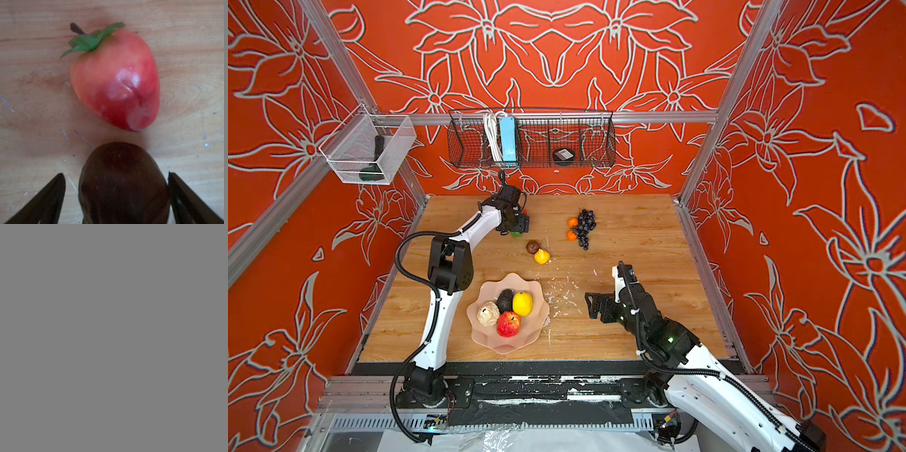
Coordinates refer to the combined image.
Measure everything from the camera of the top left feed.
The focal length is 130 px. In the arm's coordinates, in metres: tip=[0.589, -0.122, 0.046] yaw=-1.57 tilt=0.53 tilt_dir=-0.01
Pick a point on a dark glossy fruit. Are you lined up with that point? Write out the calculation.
Dark glossy fruit: pixel (123, 184)
Spot straight below the gripper: (114, 180)
Offset right in the picture ≈ 0.004 m
Offset up in the picture ≈ 0.010 m, ignoring height (the point only appears below the landing spot because of the viewpoint)
Picture right, in the arm's axes = (cos(yaw), sin(yaw)) = (cos(-1.57), sin(-1.57)) = (0.001, -1.000)
Picture up, in the arm's axes = (-sin(yaw), cos(yaw)) = (1.000, 0.001)
Move = offset right · picture right + offset up · picture up = 0.004 · (0.001, -1.000) + 0.010 · (1.000, 0.001) = (0.010, -0.004) m
Goal = tip + move = (0.589, -0.122) + (0.010, -0.004) = (0.599, -0.126) m
Length of the move = √(0.010² + (-0.004)²) = 0.011 m
Lined up (within 0.02 m)? 0.011 < 0.02, so yes
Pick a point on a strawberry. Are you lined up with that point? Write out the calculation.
Strawberry: pixel (116, 81)
Spot straight below the gripper: (114, 180)
Offset right in the picture ≈ 0.000 m
Offset up in the picture ≈ 0.063 m
Picture right, in the arm's axes = (cos(yaw), sin(yaw)) = (cos(-1.57), sin(-1.57)) = (0.001, -1.000)
Picture up, in the arm's axes = (-sin(yaw), cos(yaw)) = (1.000, 0.001)
Move = offset right · picture right + offset up · picture up = 0.000 · (0.001, -1.000) + 0.063 · (1.000, 0.001) = (0.063, 0.000) m
Goal = tip + move = (0.589, -0.122) + (0.063, 0.000) = (0.652, -0.122) m
Length of the move = √(0.063² + 0.000²) = 0.063 m
Lined up (within 0.02 m)? 0.063 ≥ 0.02, so no
